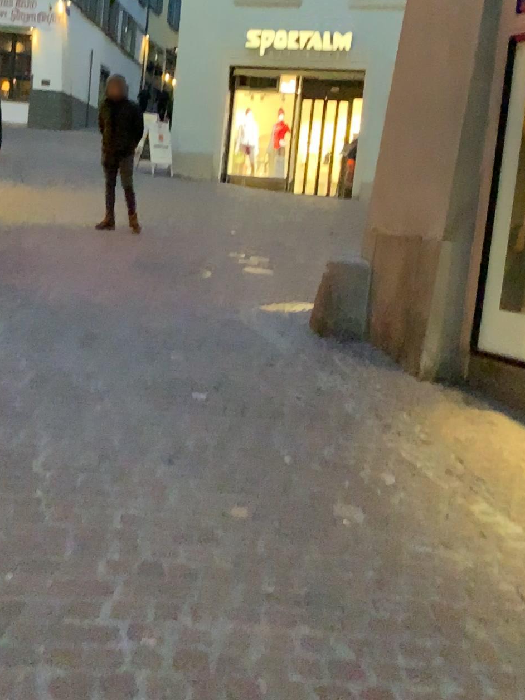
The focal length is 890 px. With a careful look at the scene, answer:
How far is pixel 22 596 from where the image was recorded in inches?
93.0

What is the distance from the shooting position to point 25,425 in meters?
3.62

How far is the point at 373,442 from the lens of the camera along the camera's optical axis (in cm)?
412

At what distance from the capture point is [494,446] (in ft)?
14.4

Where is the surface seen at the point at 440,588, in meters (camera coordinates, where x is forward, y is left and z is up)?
(2.86, -0.55, -0.75)

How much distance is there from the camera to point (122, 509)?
300 cm

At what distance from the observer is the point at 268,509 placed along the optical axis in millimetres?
3216

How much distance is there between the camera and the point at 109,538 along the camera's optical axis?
277 cm

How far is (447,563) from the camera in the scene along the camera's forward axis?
3.05 m

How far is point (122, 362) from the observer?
4.75m

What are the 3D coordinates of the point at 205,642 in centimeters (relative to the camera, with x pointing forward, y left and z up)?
(229, 14, -74)

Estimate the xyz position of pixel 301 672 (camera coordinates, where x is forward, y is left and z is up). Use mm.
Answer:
(2264, -96, -797)
